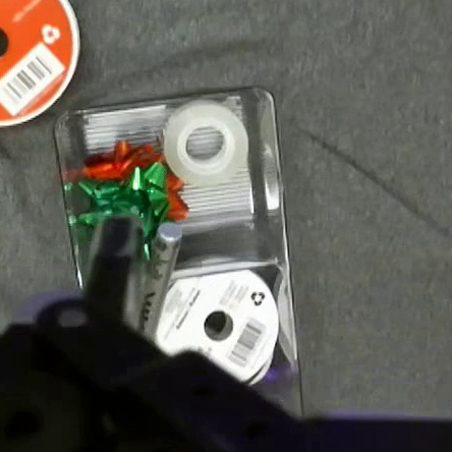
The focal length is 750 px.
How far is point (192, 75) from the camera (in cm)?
47.8
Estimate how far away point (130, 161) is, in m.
0.462
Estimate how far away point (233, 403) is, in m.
0.089
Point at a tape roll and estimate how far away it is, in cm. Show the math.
Position in the image: (202, 119)
Edges: (163, 142), (247, 142)
Size in pixels = 247 − 163 = 84 px
Real size ≈ 5.4 cm
Depth = focal length × real size / size in pixels = 750 × 5.4 / 84 = 48.2 cm
